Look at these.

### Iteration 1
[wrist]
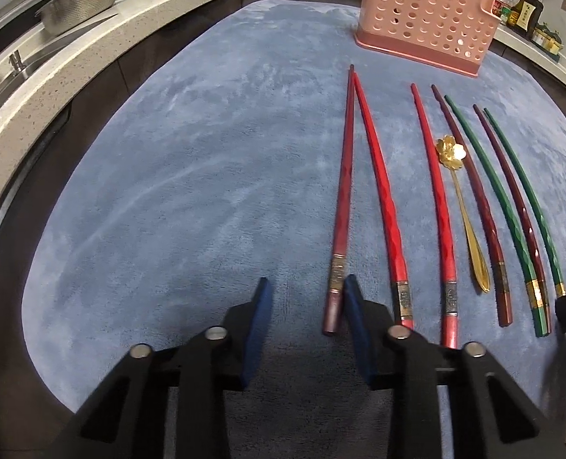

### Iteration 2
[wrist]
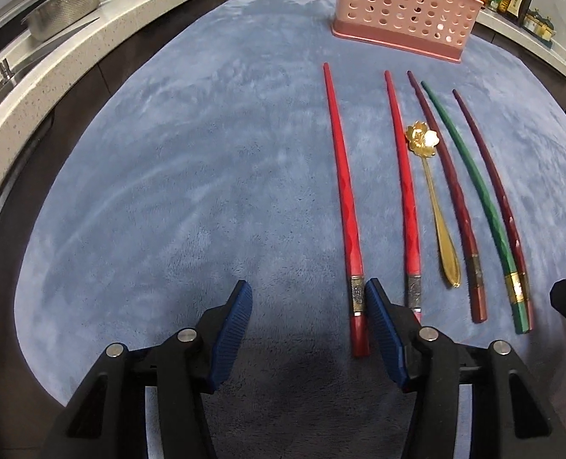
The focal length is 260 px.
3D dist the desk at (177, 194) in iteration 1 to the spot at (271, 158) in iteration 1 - 63 millimetres
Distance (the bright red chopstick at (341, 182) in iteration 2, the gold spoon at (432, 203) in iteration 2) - 60 millimetres

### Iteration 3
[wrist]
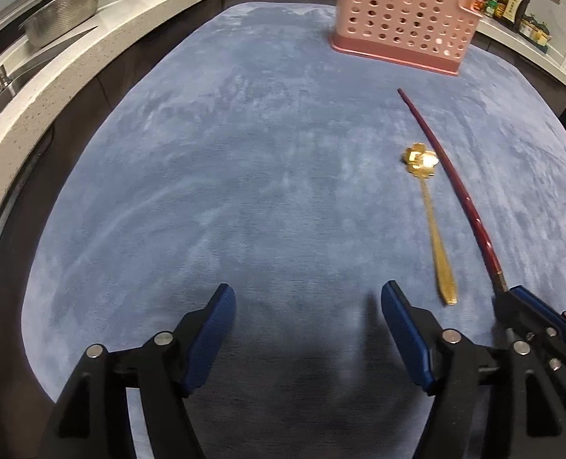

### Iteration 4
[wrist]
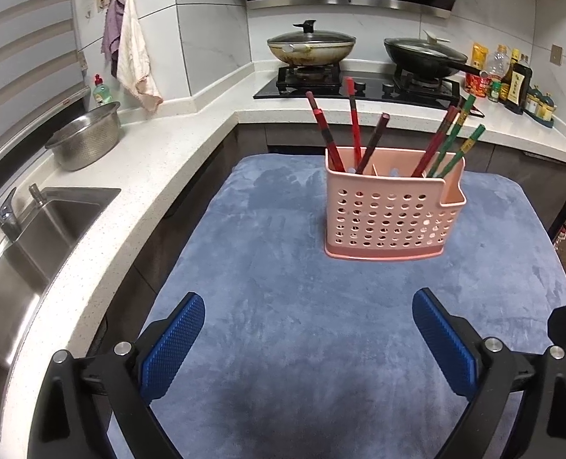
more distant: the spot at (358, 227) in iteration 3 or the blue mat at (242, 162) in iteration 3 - the blue mat at (242, 162) in iteration 3
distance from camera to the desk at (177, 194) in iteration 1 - 150 millimetres
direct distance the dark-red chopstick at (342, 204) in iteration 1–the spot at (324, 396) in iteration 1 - 102 millimetres
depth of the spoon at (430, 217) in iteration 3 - 154 millimetres
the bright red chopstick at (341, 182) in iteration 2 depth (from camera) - 147 millimetres
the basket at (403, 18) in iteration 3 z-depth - 200 millimetres
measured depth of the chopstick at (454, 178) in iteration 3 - 167 millimetres
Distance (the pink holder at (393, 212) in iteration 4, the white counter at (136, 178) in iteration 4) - 477 millimetres
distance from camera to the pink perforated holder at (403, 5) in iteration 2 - 189 millimetres
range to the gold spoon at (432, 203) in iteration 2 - 142 millimetres
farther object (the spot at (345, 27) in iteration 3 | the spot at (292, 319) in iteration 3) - the spot at (345, 27) in iteration 3
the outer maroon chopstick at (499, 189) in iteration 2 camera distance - 143 millimetres
